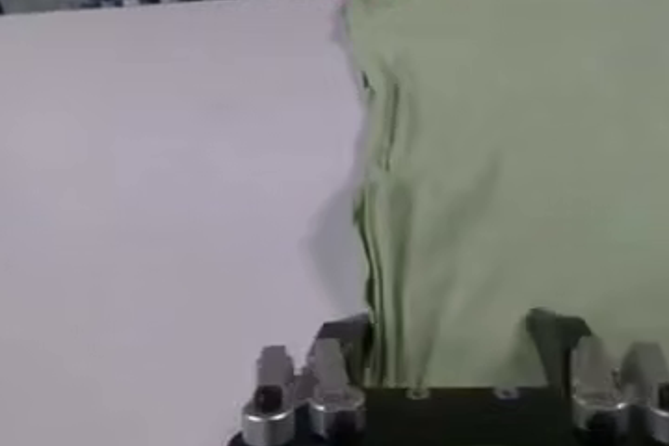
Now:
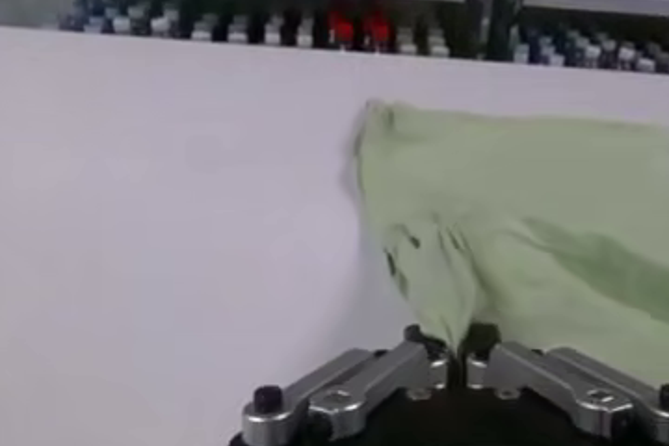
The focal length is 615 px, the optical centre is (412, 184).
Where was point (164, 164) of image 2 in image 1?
[173, 122]
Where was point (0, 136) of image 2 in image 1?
[19, 117]
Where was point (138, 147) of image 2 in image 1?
[147, 110]
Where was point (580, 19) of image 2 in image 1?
out of view
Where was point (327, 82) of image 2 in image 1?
[326, 24]
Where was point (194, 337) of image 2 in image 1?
[212, 272]
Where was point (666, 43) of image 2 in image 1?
out of view
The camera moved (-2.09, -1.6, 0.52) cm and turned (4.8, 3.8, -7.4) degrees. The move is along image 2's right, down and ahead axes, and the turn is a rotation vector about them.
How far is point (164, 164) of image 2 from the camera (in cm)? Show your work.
Same point in image 1: (173, 122)
Lens distortion: small
With the camera's turn undone = (173, 122) rotated by (-4.8, -3.8, 7.4) degrees = (134, 139)
Shift in x = 134 - 164 = -30 px
Pixels from centre = 134 - 412 = -278 px
Depth = (focal length * move right - pixels from centre * move ahead) / shift = (615 * (-2.09) - (-278) * 0.52) / (-30) = (-1285.35 - (-144.56)) / (-30) = -1140.79 / (-30) = 38.0 cm
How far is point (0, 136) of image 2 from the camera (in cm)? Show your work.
Same point in image 1: (19, 117)
Lens distortion: small
With the camera's turn undone = (19, 117) rotated by (-4.8, -3.8, 7.4) degrees = (-28, 112)
Shift in x = -28 - 0 = -28 px
Pixels from centre = -28 - 412 = -440 px
Depth = (focal length * move right - pixels from centre * move ahead) / shift = (615 * (-2.09) - (-440) * 0.52) / (-28) = (-1285.35 - (-228.8)) / (-28) = -1056.55 / (-28) = 37.7 cm
